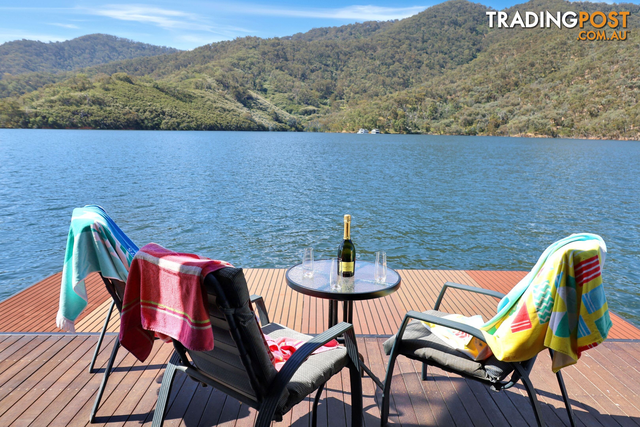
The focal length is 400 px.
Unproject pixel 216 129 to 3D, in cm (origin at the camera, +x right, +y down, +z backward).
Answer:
(-1973, -1596, -7688)

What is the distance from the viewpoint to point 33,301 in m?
3.70

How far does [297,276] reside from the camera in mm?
2248

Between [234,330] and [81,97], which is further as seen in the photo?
[81,97]

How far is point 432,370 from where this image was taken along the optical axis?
240 centimetres

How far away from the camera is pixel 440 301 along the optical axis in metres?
2.32

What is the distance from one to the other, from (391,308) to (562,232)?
7.89 metres

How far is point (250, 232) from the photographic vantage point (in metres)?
9.34

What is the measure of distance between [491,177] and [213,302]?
757 inches

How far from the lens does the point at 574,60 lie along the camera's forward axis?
74812 mm

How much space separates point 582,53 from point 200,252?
89636mm

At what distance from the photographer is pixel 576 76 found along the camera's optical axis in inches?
2712

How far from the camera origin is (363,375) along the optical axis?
2359 millimetres

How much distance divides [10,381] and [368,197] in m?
12.0

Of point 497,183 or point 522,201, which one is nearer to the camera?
point 522,201

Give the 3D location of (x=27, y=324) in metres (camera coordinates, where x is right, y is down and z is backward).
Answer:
(-2.35, 0.89, -3.24)

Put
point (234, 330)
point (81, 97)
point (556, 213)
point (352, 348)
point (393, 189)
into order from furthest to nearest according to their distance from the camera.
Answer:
point (81, 97) → point (393, 189) → point (556, 213) → point (352, 348) → point (234, 330)

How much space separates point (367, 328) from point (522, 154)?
104 ft

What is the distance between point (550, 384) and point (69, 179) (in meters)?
18.0

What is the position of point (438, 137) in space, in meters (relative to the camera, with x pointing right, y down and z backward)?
(17.85, -11.44, -60.81)

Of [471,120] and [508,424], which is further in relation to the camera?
[471,120]

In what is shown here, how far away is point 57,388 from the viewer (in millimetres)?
2115

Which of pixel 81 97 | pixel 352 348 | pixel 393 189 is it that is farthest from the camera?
pixel 81 97
